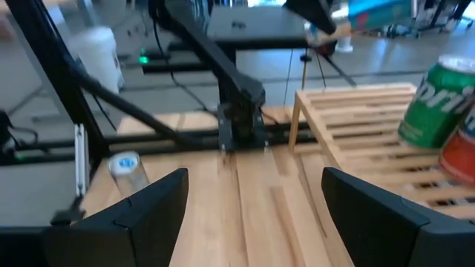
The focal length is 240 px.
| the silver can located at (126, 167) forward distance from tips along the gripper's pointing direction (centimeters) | 25.1 |
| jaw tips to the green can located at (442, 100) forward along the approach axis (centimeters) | 20.1 |
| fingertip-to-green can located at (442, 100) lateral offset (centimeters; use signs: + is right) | +25.1 |
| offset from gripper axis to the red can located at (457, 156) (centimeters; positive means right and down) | [+26.4, +7.2] |
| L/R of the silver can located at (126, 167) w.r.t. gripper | left |
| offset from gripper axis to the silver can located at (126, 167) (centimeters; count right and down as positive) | [-18.8, +13.1] |
